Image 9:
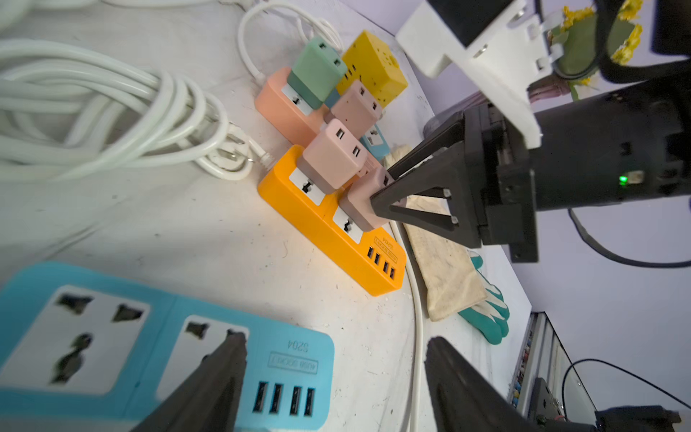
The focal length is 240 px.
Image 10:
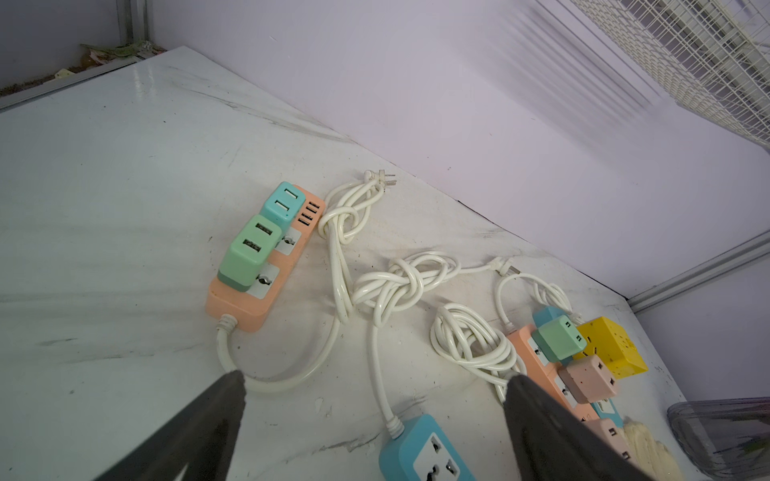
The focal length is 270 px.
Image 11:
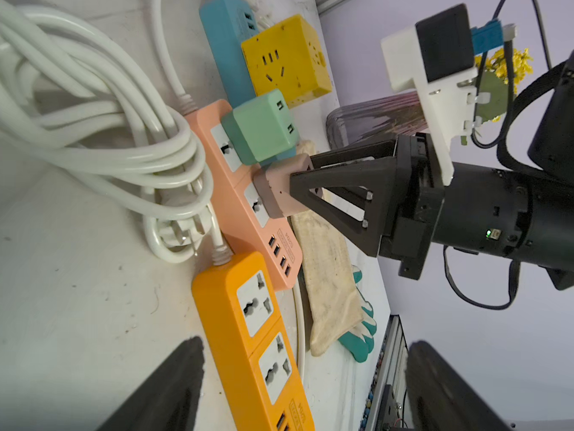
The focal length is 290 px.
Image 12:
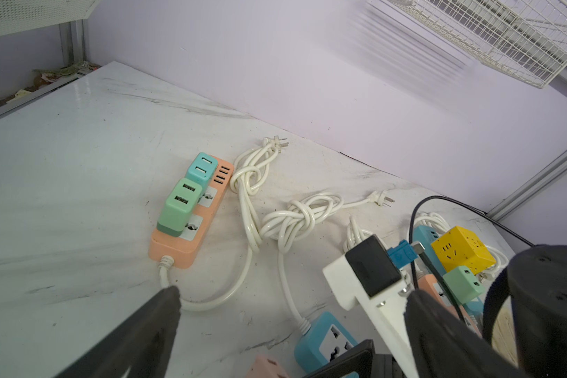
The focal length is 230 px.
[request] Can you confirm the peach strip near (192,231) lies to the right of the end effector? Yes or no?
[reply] no
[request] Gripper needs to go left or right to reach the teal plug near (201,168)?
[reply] left
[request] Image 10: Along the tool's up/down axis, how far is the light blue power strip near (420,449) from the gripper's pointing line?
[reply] down: 15.1 cm
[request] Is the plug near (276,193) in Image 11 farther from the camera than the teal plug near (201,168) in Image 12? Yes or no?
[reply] no
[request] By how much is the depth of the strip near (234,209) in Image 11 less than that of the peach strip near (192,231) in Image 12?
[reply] 4.6 cm
